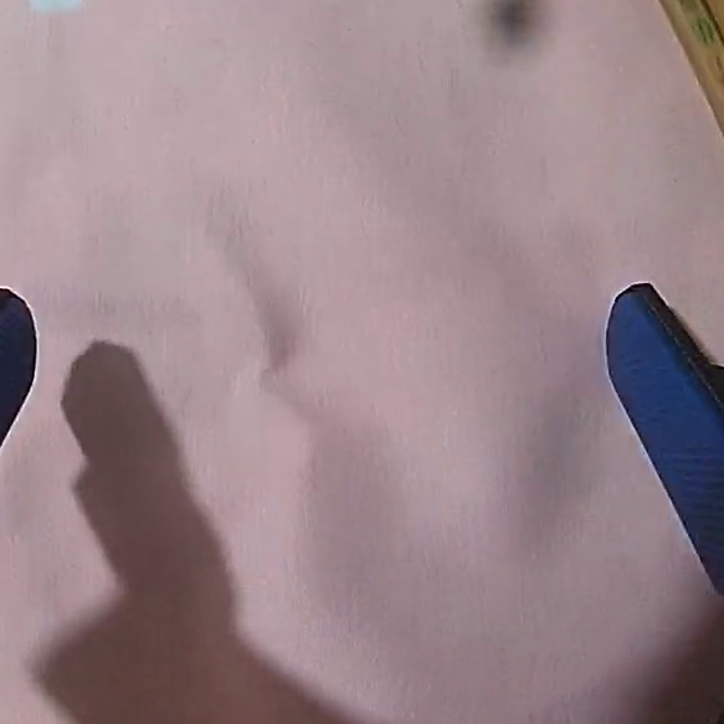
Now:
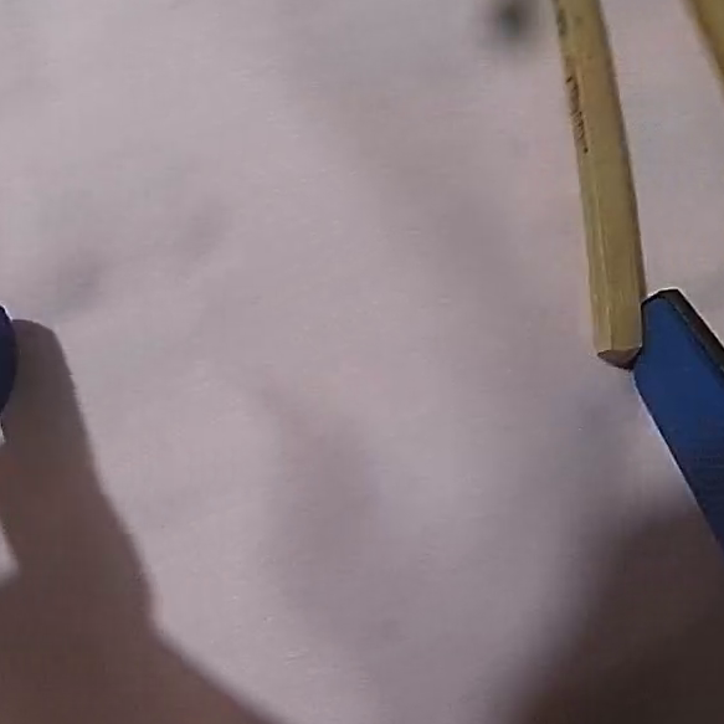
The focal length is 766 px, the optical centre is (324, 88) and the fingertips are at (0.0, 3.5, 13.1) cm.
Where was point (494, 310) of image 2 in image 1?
[516, 317]
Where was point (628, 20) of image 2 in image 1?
[647, 39]
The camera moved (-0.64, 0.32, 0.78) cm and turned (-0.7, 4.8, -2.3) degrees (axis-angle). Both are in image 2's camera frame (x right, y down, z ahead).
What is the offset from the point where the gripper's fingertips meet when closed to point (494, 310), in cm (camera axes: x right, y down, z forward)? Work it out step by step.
Same point in image 1: (516, 317)
Lens distortion: large, but it has little effect on this depth
Without the rotation = (516, 317) rotated by (0.7, -4.8, 2.3) degrees = (440, 309)
Disparity in x = 440 - 494 = -54 px
Pixels from centre = 440 - 324 = 116 px
Depth = (focal length * move right - pixels from centre * move ahead) / disparity = (766 * (-0.64) - 116 * 0.78) / (-54) = (-490.24 - 90.48) / (-54) = -580.72 / (-54) = 10.8 cm
Right of the camera ≈ 2.5 cm
Down from the camera ≈ 3.2 cm
Offset = (right, down, depth) - fingertips = (2.5, 3.2, 10.8) - (0.0, 3.5, 13.1) = (2.5, -0.3, -2.3) cm
Between the fingers? maybe
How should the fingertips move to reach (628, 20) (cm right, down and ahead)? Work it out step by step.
Same point in image 1: (647, 39)
Lens distortion: large, but it has little effect on this depth
Without the rotation = (647, 39) rotated by (0.7, -4.8, 2.3) degrees = (576, 43)
Disparity in x = 576 - 628 = -52 px
Pixels from centre = 576 - 324 = 252 px
Depth = (focal length * move right - pixels from centre * move ahead) / disparity = (766 * (-0.64) - 252 * 0.78) / (-52) = (-490.24 - 196.56) / (-52) = -686.8 / (-52) = 13.2 cm
Right of the camera ≈ 5.6 cm
Down from the camera ≈ -1.2 cm
Offset = (right, down, depth) - fingertips = (5.6, -1.2, 13.2) - (0.0, 3.5, 13.1) = (5.6, -4.7, 0.1) cm
Between the fingers? no
